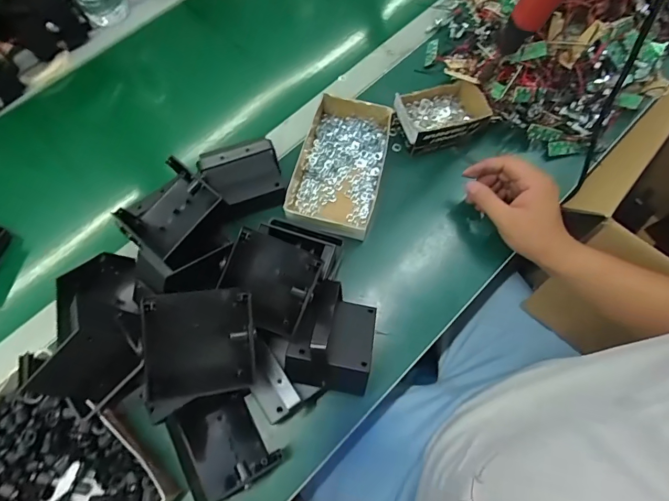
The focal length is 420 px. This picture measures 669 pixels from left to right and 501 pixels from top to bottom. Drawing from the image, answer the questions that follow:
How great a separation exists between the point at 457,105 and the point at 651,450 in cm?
46.7

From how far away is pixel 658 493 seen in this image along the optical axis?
179 millimetres

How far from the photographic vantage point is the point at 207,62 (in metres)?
1.08

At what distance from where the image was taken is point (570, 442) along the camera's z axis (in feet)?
0.79

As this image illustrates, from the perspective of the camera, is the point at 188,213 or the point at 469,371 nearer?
the point at 188,213

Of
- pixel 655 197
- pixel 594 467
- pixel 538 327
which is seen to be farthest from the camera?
pixel 655 197

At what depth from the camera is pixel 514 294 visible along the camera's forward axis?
668mm

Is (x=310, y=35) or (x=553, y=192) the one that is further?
(x=310, y=35)

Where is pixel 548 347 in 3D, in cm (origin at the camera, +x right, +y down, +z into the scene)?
(29.9, 13.6, 59.1)

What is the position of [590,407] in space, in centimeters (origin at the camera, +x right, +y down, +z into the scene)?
(17.3, 10.7, 28.8)

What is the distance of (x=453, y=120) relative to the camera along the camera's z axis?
21.89 inches

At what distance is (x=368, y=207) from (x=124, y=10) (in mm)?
501

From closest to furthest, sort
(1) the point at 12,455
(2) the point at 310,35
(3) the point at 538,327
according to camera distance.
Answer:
(1) the point at 12,455 → (3) the point at 538,327 → (2) the point at 310,35

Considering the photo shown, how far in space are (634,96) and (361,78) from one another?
1.140 feet

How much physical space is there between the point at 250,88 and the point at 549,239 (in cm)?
105.1

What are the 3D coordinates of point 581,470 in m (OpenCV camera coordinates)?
(0.126, 0.112, 0.216)

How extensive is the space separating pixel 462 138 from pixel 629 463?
42.7cm

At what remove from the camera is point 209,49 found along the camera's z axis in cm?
102.9

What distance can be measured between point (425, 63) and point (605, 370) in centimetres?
46.6

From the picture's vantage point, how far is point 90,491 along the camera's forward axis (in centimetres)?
40.7

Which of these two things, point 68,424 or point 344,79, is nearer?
point 68,424

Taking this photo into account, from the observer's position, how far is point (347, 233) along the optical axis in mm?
502

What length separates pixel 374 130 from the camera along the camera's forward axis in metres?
0.56
